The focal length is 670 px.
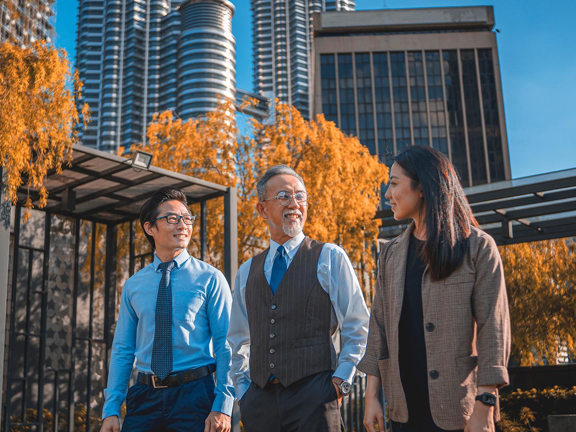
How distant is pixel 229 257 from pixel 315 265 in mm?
6284

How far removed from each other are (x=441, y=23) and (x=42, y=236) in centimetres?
7575

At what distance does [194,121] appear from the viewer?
15.4m

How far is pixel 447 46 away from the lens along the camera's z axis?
259 feet

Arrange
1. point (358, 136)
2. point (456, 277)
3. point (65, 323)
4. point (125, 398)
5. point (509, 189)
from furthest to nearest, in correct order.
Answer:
point (358, 136) → point (509, 189) → point (65, 323) → point (125, 398) → point (456, 277)

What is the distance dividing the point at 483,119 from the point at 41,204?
2986 inches

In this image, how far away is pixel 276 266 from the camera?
3.14 metres

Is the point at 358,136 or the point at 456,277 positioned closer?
the point at 456,277

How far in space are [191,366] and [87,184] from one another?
256 inches

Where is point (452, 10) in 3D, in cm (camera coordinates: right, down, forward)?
(1919, -2411, 7993)

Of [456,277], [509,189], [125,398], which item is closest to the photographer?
[456,277]

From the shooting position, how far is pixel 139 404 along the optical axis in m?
3.09

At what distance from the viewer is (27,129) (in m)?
7.21

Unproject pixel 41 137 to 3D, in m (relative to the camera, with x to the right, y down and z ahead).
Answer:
(-2.72, -0.87, 7.30)

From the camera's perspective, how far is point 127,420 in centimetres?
308

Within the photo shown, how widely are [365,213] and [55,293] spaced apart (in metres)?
7.28

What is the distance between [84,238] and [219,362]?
8.28 metres

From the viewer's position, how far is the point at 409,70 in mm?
79032

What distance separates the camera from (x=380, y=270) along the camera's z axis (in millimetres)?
2858

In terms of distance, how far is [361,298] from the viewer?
301 cm

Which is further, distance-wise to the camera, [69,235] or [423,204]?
[69,235]

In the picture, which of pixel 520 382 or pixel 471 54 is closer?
pixel 520 382

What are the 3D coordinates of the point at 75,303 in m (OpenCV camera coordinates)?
(-3.17, 1.30, 9.89)
